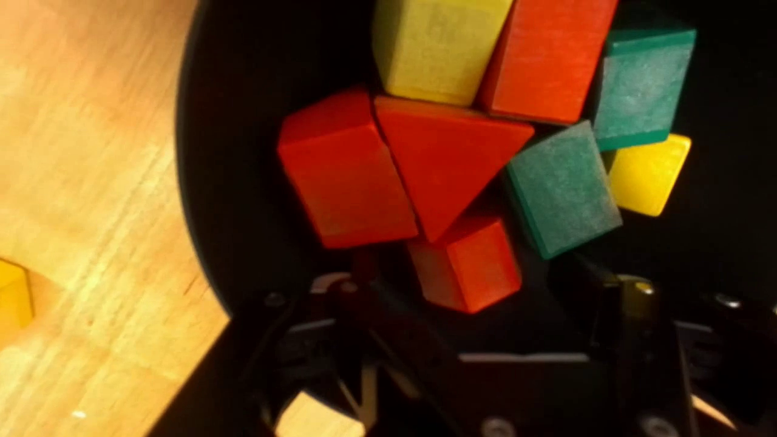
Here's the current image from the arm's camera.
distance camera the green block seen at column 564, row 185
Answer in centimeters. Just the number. 13.7
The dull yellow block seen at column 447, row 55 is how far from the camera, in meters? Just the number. 0.114
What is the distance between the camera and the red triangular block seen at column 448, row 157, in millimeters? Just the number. 124
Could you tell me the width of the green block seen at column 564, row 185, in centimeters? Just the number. 2.9
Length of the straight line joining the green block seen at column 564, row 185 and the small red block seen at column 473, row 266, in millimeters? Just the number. 38
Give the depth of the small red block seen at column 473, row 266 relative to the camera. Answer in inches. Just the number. 5.6
